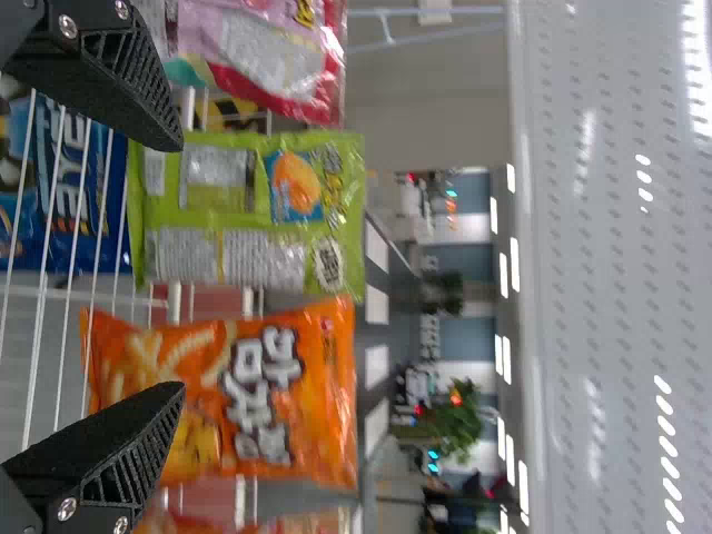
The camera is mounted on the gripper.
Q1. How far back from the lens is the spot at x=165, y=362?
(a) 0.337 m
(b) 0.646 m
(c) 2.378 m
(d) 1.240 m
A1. (a) 0.337 m

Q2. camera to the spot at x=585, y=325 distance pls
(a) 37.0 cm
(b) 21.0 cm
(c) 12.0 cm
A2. (a) 37.0 cm

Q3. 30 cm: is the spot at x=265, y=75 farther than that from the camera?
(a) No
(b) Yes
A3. (b) Yes

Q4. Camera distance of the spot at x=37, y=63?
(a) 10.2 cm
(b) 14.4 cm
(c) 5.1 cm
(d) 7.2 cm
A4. (a) 10.2 cm

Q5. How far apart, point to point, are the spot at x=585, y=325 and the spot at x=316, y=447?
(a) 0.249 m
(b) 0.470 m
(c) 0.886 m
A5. (a) 0.249 m

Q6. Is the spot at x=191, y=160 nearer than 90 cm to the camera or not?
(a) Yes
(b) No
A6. (a) Yes

